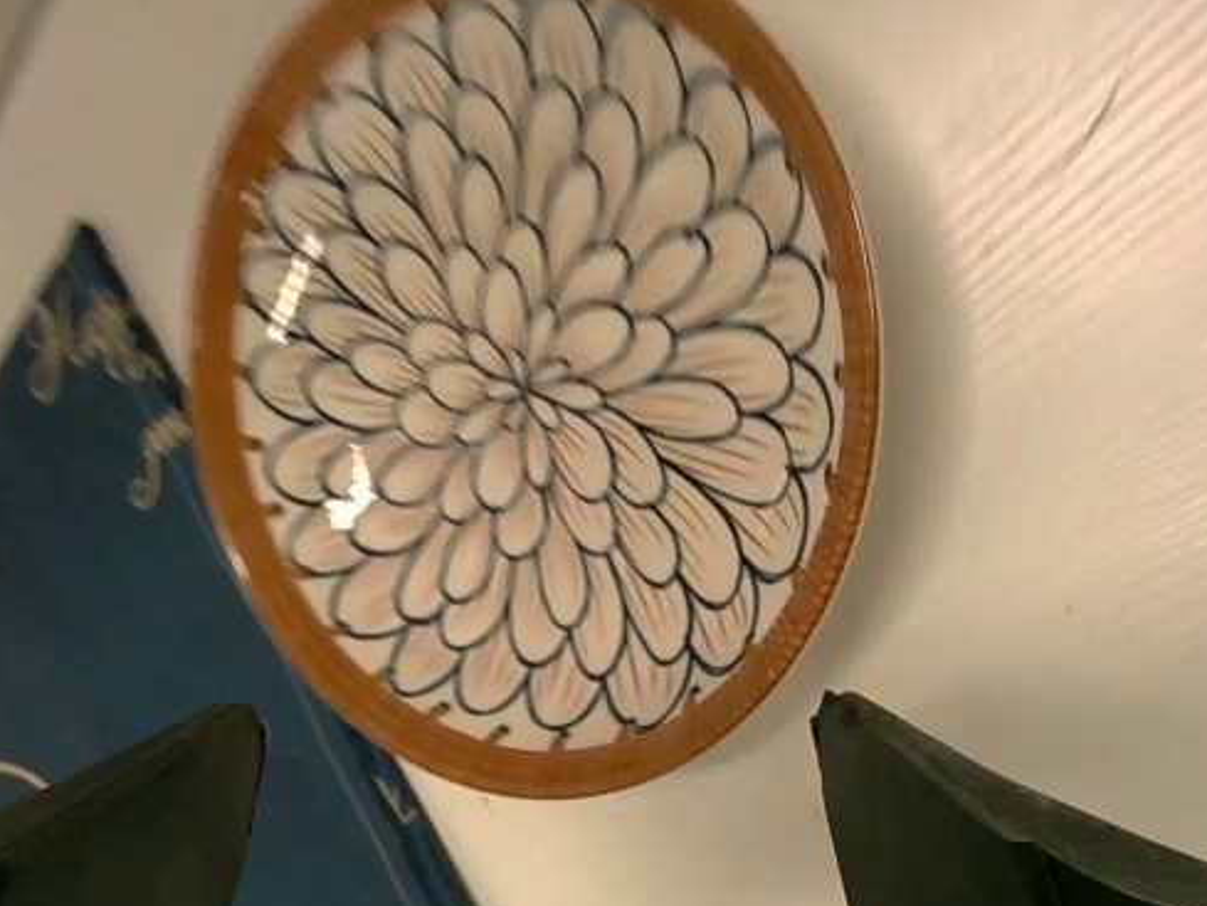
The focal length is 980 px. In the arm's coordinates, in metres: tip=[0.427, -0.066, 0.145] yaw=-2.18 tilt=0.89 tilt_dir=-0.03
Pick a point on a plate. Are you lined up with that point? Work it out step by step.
Plate: pixel (536, 351)
Going straight down, the gripper lands at: (757, 627)
Gap right in the image ≈ -0.070 m
Gap up in the image ≈ 0.064 m
Image right, in the arm's axes = (cos(yaw), sin(yaw)) = (cos(-2.18), sin(-2.18)) = (-0.572, -0.820)
Image up, in the arm's axes = (-sin(yaw), cos(yaw)) = (0.820, -0.572)
Move = gap right · image right + gap up · image up = -0.070 · (-0.572, -0.820) + 0.064 · (0.820, -0.572) = (0.093, 0.021) m
Goal = tip + move = (0.427, -0.066) + (0.093, 0.021) = (0.520, -0.045) m
Length of the move = √(0.093² + 0.021²) = 0.095 m
Lined up (within 0.02 m)? 0.095 ≥ 0.02, so no
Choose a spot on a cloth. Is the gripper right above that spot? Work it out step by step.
Cloth: pixel (60, 610)
Going straight down, the gripper lands at: (757, 627)
Gap right in the image ≈ -0.332 m
Gap up in the image ≈ -0.031 m
Image right, in the arm's axes = (cos(yaw), sin(yaw)) = (cos(-2.18), sin(-2.18)) = (-0.572, -0.820)
Image up, in the arm's axes = (-sin(yaw), cos(yaw)) = (0.820, -0.572)
Move = gap right · image right + gap up · image up = -0.332 · (-0.572, -0.820) + (-0.031) · (0.820, -0.572) = (0.164, 0.290) m
Goal = tip + move = (0.427, -0.066) + (0.164, 0.290) = (0.591, 0.224) m
Length of the move = √(0.164² + 0.290²) = 0.333 m
Lined up (within 0.02 m)? 0.333 ≥ 0.02, so no
